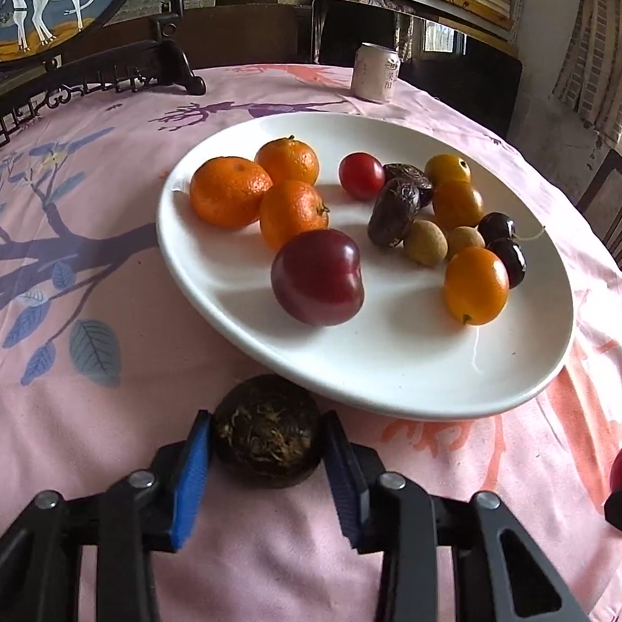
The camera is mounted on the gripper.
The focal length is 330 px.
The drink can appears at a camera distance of 12 inches.
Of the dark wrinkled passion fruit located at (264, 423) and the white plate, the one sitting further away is the white plate.
